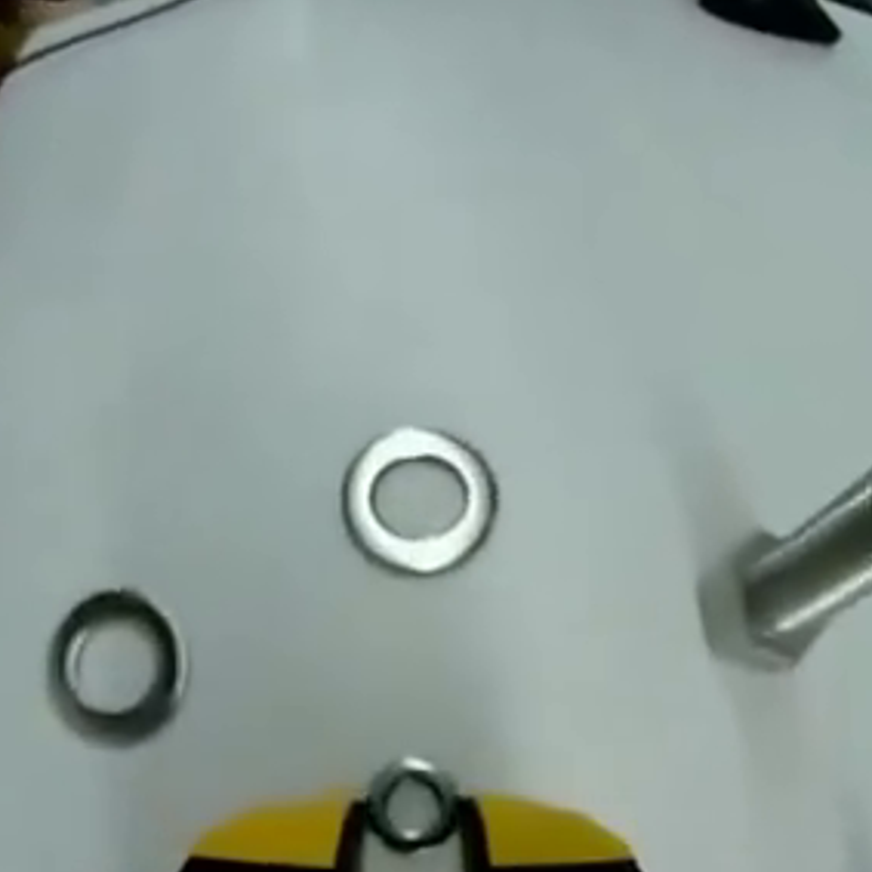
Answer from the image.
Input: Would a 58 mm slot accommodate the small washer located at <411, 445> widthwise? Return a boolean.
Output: true
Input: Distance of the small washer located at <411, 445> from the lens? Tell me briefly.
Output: Roughly 159 mm from the viewpoint.
